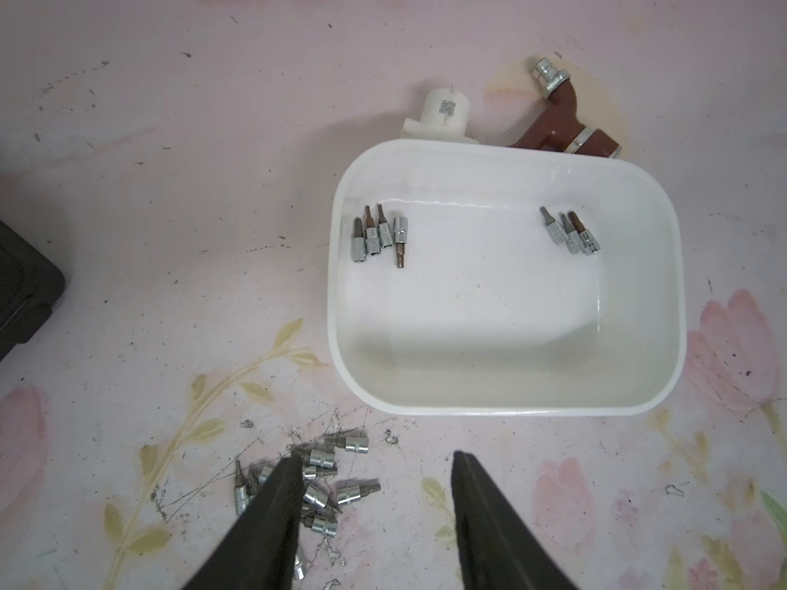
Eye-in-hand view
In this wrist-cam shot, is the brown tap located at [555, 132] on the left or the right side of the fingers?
Right
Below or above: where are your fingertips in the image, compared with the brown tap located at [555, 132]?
Below
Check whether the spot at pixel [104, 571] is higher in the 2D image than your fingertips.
No
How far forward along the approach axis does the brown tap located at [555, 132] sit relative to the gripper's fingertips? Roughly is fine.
0.24 m
